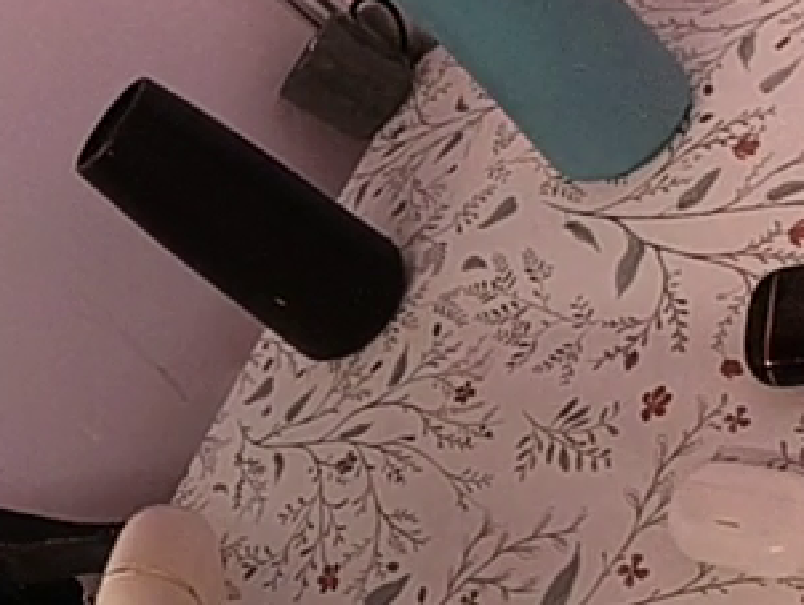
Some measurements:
If a robot planned a grasp for the case near (752, 518) assuming it was the size of the black cylinder near (240, 219), would it underestimate or overestimate the object's width?
A: underestimate B: overestimate
B
If the black cylinder near (240, 219) were pushed directly toward the centre of the photo, which way would it move in the image, left or right?
A: right B: left
A
Does dragging the black cylinder near (240, 219) rightward take it away from the middle of the image?
A: no B: yes
A
In a smallest-to-largest lineup, would putting the case near (752, 518) before the black cylinder near (240, 219) be a mistake?
A: yes B: no
B
